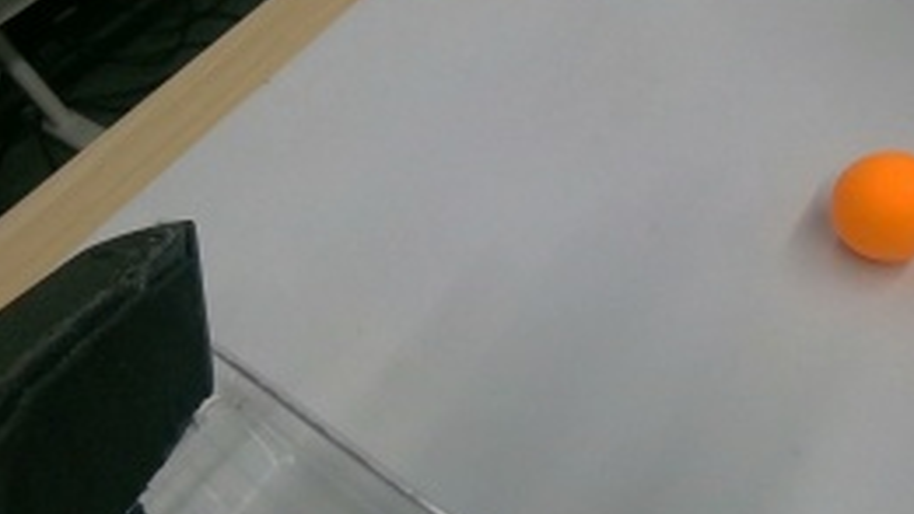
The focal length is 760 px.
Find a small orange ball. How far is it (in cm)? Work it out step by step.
Pixel: (891, 194)
Edges: (891, 152), (891, 260)
Span in the image = 260 - 152 = 108 px
Real span ≈ 3.9 cm
Distance = focal length × real span / span in the image = 760 × 3.9 / 108 = 27.4 cm
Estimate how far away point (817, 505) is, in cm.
24.1
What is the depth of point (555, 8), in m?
0.430
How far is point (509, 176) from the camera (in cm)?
35.5
